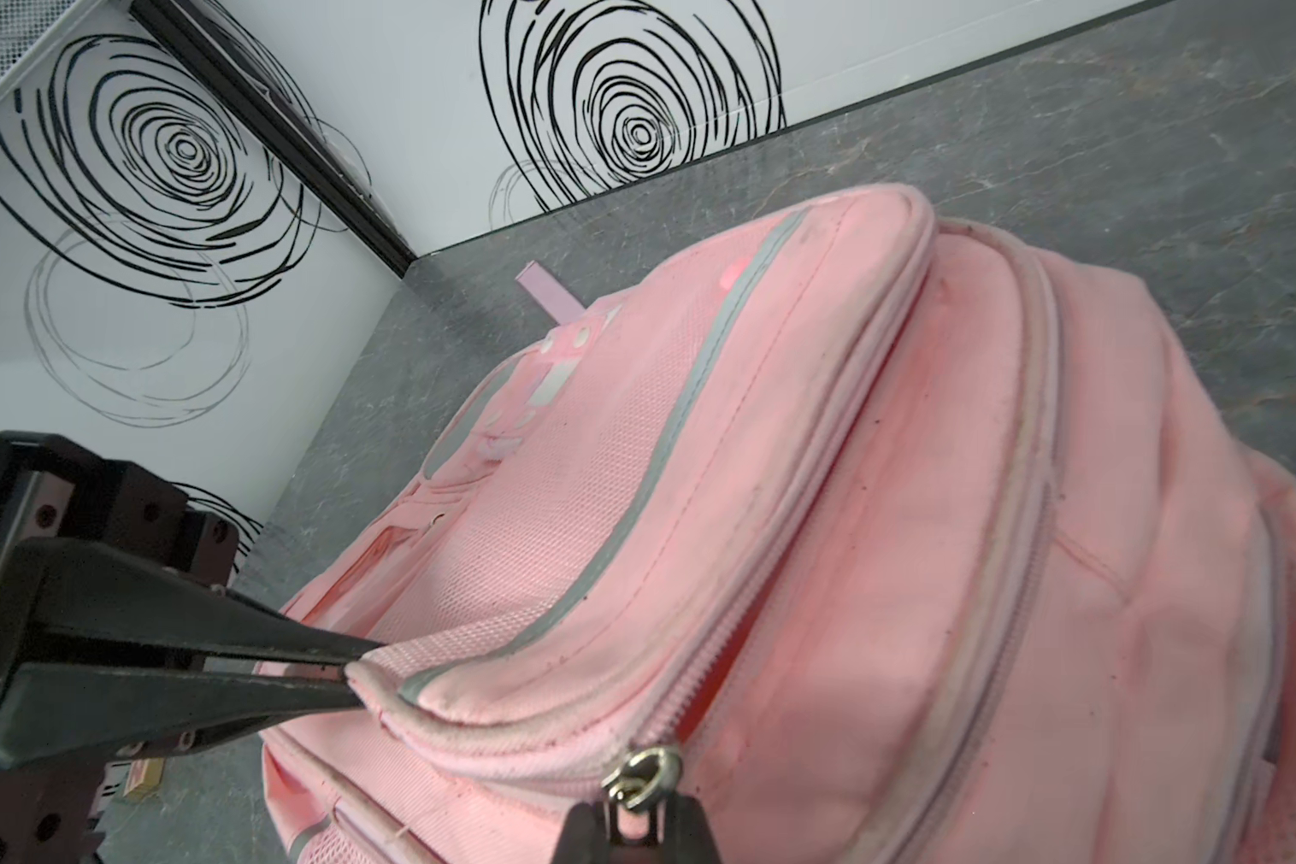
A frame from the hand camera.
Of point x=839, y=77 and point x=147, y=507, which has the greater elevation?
point x=147, y=507
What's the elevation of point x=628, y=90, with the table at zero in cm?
5.5
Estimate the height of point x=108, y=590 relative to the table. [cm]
23.2
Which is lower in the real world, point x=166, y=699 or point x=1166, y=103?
point x=1166, y=103
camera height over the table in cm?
27.8
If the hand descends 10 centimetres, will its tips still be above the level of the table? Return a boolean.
true
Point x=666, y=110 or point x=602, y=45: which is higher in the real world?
point x=602, y=45
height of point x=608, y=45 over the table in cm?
9.3
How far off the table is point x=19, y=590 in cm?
24.4
